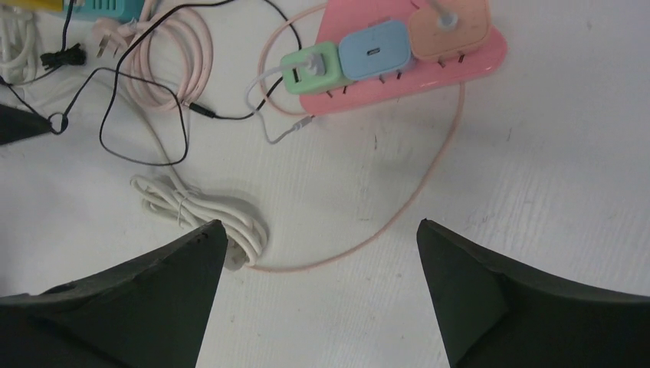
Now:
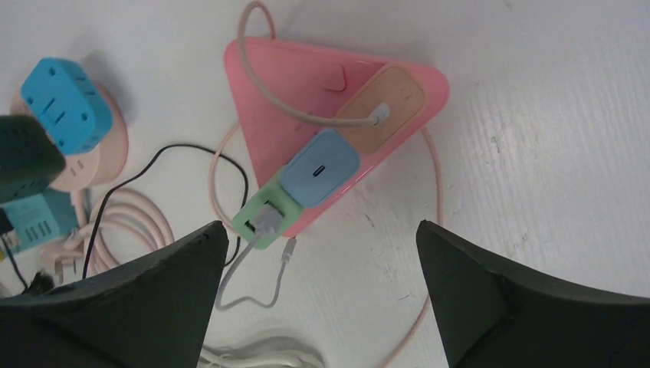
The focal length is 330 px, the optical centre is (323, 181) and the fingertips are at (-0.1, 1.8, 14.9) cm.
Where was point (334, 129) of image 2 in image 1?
[405, 22]
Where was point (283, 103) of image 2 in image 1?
out of view
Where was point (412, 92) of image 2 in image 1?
[480, 24]
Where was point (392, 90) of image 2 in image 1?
[466, 10]
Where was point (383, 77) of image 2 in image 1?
out of view
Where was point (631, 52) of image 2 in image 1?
out of view
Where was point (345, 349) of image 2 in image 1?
[292, 238]
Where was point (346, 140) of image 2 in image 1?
[408, 35]
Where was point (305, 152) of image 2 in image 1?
[372, 30]
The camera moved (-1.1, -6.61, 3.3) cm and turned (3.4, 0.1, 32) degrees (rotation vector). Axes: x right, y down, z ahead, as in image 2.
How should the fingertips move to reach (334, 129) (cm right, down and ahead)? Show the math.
Same point in image 1: (405, 22)
Lens distortion: small
With the camera's turn undone = (405, 22) rotated by (-3.4, -0.1, -32) degrees = (313, 26)
Disparity in y = 26 − 129 = -103 px
Pixels from centre = 26 − 181 = -155 px
Depth = (focal length × move down − pixels from centre × move ahead) / disparity = (330 × (-6.61) − (-155) × 3.3) / (-103) = (-2181.3 − (-511.5)) / (-103) = -1669.8 / (-103) = 16.2 cm
Right of the camera = (x − centre x) × depth / focal length = (334 − 323) × 16.2 / 330 = 0.5 cm
Down from the camera = (y − centre y) × depth / focal length = (129 − 181) × 16.2 / 330 = -2.6 cm
From the fingertips = (right, down, depth) − fingertips = (0.5, -2.6, 16.2) − (-0.1, 1.8, 14.9) = (0.6, -4.4, 1.3) cm
Between the fingers? no
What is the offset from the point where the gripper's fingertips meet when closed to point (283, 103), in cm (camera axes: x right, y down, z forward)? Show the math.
Same point in image 1: out of view, so can't triangulate
Estimated depth ≈ 20.2 cm
Right of the camera = (x − centre x) × depth / focal length = (283 − 323) × 20.2 / 330 = -2.4 cm
Down from the camera = (y − centre y) × depth / focal length = (103 − 181) × 20.2 / 330 = -4.8 cm
From the fingertips = (right, down, depth) − fingertips = (-2.4, -4.8, 20.2) − (-0.1, 1.8, 14.9) = (-2.3, -6.6, 5.3) cm
Between the fingers? no
